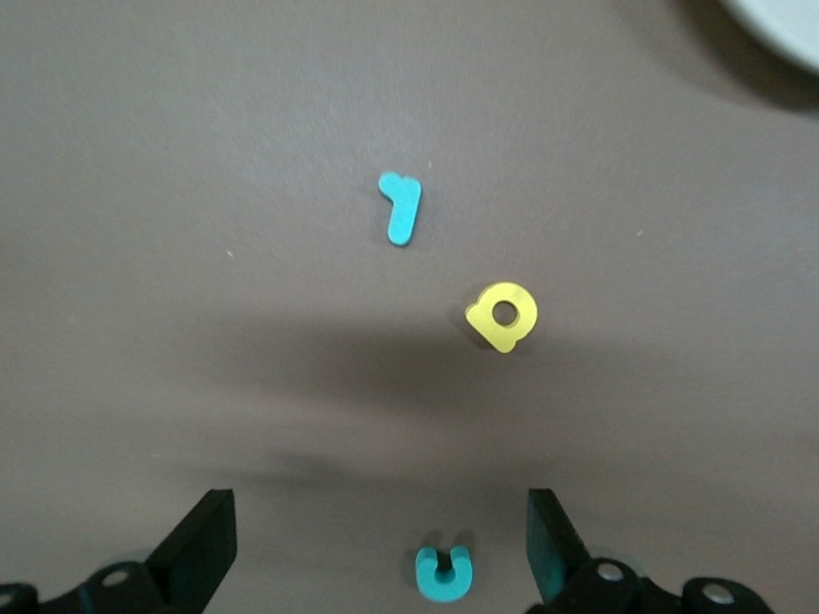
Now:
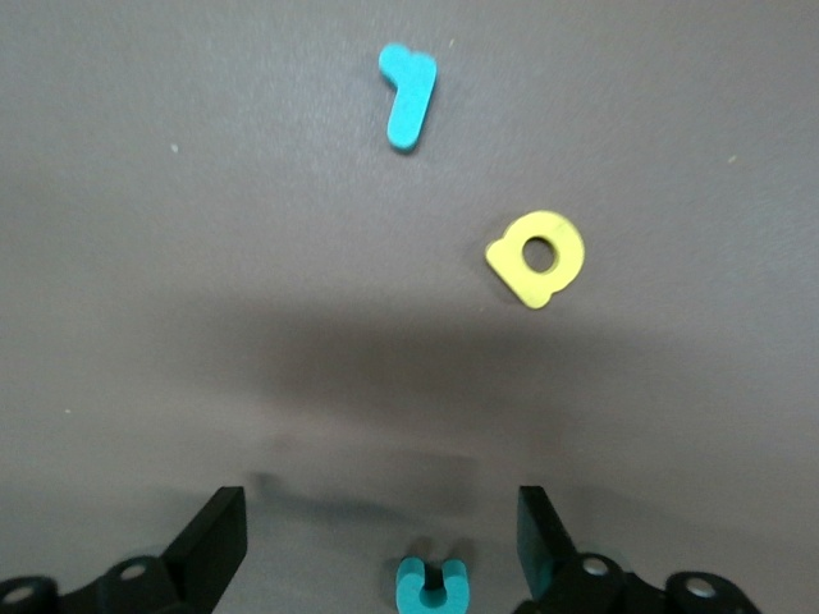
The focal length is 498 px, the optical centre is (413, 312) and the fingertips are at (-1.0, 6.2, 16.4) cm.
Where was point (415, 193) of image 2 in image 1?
[410, 272]
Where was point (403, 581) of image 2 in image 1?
[421, 565]
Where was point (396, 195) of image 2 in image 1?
[396, 274]
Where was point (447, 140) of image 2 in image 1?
[432, 235]
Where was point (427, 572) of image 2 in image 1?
[439, 557]
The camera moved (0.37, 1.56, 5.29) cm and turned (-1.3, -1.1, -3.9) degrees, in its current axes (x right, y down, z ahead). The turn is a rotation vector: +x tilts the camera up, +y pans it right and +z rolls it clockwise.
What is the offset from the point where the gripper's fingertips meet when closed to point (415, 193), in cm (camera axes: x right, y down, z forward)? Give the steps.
In image 1: (410, 272)
Lens distortion: small
With the camera's turn undone = (410, 272) rotated by (1.3, 1.1, 3.9) degrees = (423, 261)
Shift in y = 261 - 193 = 68 px
Pixels from centre = 261 - 312 = -51 px
Depth = (focal length * move down - pixels from centre * move ahead) / shift = (498 * 1.56 - (-51) * 5.29) / 68 = (776.88 - (-269.79)) / 68 = 1046.67 / 68 = 15.4 cm
Right of the camera = (x - centre x) * depth / focal length = (415 - 413) * 15.4 / 498 = 0.1 cm
Down from the camera = (y - centre y) * depth / focal length = (193 - 312) * 15.4 / 498 = -3.7 cm
From the fingertips = (right, down, depth) - fingertips = (0.1, -3.7, 15.4) - (-1.0, 6.2, 16.4) = (1.1, -9.9, -1.0) cm
Would the fingertips close on that exact spot? no
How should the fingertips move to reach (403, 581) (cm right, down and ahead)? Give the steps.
In image 1: (421, 565)
Lens distortion: small
With the camera's turn undone = (421, 565) rotated by (1.3, 1.1, 3.9) degrees = (414, 551)
Shift in y = 551 - 581 = -30 px
Pixels from centre = 551 - 312 = 239 px
Depth = (focal length * move down - pixels from centre * move ahead) / shift = (498 * 1.56 - 239 * 5.29) / (-30) = (776.88 - 1264.31) / (-30) = -487.43 / (-30) = 16.2 cm
Right of the camera = (x - centre x) * depth / focal length = (403 - 413) * 16.2 / 498 = -0.3 cm
Down from the camera = (y - centre y) * depth / focal length = (581 - 312) * 16.2 / 498 = 8.8 cm
From the fingertips = (right, down, depth) - fingertips = (-0.3, 8.8, 16.2) - (-1.0, 6.2, 16.4) = (0.7, 2.6, -0.2) cm
Would the fingertips close on that exact spot? no
